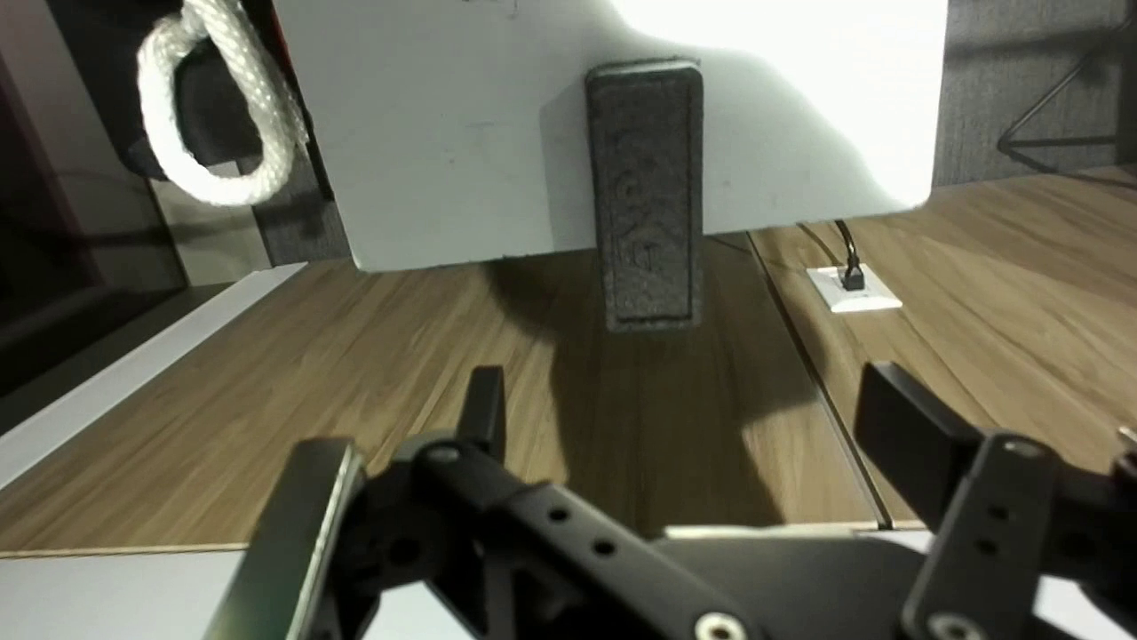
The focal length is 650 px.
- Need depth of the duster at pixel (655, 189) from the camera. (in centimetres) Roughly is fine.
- 30 centimetres
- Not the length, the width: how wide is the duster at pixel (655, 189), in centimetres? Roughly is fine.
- 5 centimetres
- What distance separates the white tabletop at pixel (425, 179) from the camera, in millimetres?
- 337 millimetres
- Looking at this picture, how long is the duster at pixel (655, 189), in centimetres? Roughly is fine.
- 13 centimetres
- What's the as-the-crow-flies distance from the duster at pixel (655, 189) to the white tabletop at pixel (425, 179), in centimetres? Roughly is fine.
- 12 centimetres
